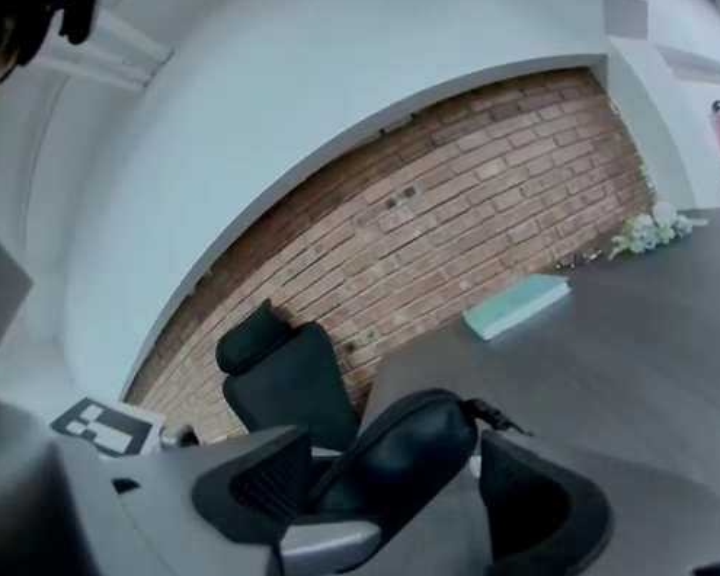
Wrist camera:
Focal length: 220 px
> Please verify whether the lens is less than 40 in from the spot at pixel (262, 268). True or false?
True.
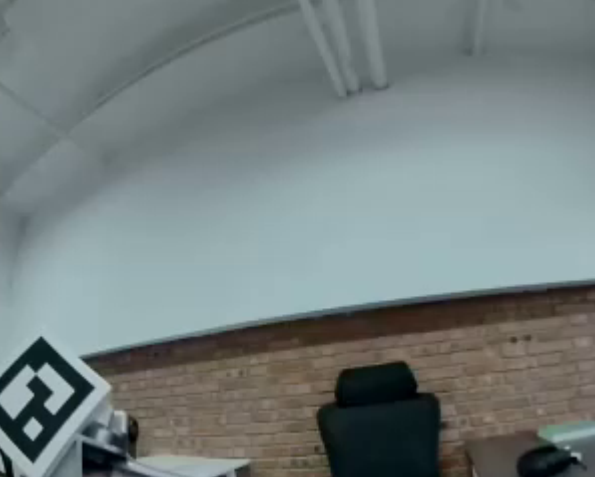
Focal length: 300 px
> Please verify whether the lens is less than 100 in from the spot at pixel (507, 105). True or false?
True.
